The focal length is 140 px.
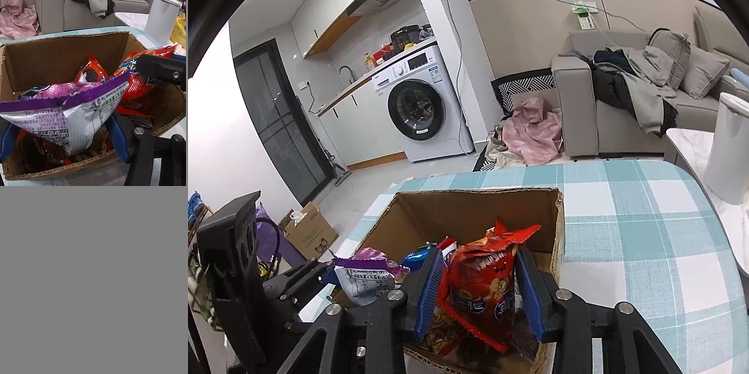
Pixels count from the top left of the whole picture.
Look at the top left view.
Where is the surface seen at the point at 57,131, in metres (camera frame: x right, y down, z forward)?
(-0.020, 0.023, 0.081)

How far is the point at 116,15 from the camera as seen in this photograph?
1.003 m

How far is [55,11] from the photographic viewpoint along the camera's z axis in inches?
51.69

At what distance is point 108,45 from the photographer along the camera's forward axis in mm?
256

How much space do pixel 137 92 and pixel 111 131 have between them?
0.275 feet

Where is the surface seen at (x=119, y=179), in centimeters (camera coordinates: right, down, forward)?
(5.5, 15.6, 22.0)

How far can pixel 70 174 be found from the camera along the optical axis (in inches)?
8.35

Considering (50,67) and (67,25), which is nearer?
(50,67)

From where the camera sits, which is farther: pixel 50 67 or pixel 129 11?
pixel 129 11

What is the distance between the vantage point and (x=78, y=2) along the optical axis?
1.315m

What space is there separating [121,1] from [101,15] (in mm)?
348

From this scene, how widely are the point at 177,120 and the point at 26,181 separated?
0.773 feet

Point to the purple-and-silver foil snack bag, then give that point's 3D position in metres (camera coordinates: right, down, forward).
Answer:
(66, 112), at (-0.014, 0.011, 0.078)

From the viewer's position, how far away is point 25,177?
9.5 centimetres

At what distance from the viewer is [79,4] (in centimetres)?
133.1

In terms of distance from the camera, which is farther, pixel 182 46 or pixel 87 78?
pixel 182 46

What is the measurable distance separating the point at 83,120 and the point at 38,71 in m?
0.192

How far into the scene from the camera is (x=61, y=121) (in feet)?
0.261
